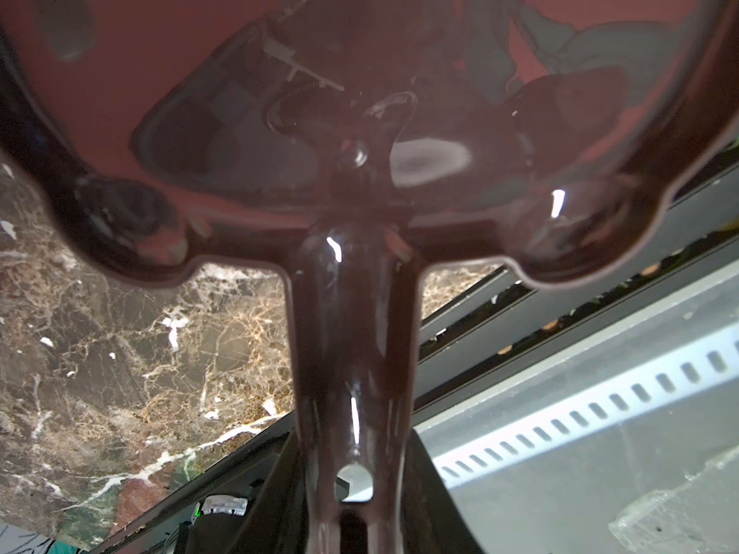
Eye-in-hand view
**Question:** Please tell me the depth of pixel (707, 425) as seen from the camera. Answer in cm. Roughly is fine.
**Answer:** About 18 cm from the camera.

**Question:** Based on this photo, what's the distance between pixel (64, 358) and pixel (549, 451) (cm)? Roughly is fine.
**Answer:** Somewhere around 30 cm.

**Question:** In terms of distance to the camera, which is greater: pixel (390, 424) or pixel (681, 336)?
**Answer:** Pixel (681, 336) is further away.

